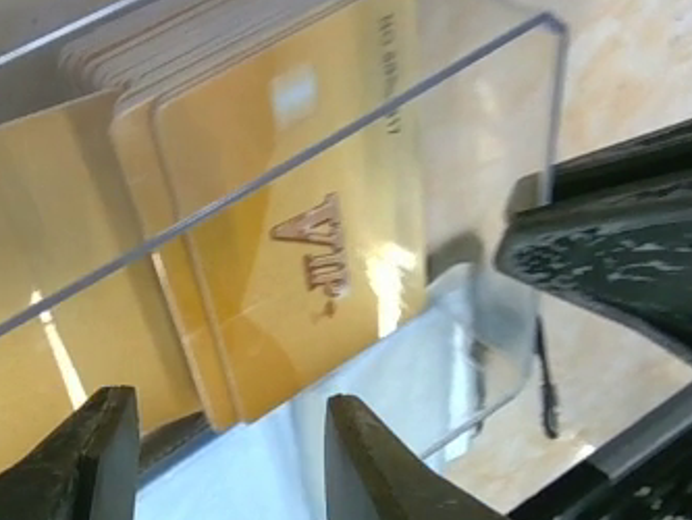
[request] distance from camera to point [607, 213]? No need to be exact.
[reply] 6 in
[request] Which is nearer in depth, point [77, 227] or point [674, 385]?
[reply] point [77, 227]
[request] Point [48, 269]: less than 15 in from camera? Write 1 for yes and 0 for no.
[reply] 1
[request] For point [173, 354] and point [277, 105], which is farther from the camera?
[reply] point [173, 354]
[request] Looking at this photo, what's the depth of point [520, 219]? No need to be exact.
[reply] 6 in
